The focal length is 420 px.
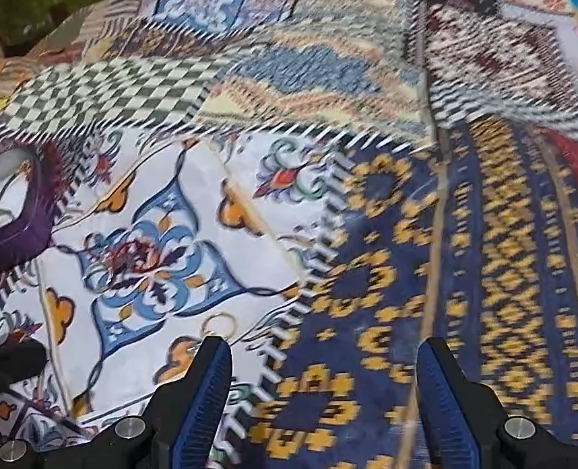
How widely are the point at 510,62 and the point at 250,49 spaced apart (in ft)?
1.11

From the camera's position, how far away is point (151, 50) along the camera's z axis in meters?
0.53

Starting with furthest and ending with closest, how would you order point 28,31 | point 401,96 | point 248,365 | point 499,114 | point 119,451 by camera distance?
point 28,31 → point 401,96 → point 499,114 → point 248,365 → point 119,451

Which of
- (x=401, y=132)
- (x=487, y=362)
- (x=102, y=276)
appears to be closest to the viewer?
(x=487, y=362)

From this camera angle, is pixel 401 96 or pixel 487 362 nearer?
pixel 487 362

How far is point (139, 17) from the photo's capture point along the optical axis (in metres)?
0.57

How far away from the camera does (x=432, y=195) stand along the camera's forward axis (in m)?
0.21

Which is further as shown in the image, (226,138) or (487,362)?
(226,138)

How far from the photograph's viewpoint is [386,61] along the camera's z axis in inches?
16.38

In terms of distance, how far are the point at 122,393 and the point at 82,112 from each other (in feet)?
0.82

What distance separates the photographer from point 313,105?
29.8 cm

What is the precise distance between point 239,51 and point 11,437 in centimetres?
38.9

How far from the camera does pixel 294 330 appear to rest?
181mm

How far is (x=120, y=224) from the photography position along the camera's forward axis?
0.852ft

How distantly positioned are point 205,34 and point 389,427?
57.0 centimetres

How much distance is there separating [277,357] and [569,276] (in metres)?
0.14

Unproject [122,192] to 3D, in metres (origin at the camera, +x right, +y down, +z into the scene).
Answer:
(-0.113, -0.029, 0.267)

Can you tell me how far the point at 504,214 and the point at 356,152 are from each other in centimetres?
10.3

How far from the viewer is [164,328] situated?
0.21 m

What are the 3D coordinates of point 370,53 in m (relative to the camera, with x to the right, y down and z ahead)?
(0.084, -0.192, 0.405)

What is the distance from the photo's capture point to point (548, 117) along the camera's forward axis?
365 millimetres

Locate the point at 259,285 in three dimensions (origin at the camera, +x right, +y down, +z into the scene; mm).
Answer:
(-16, 27, 224)

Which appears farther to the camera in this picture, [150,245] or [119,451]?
[150,245]
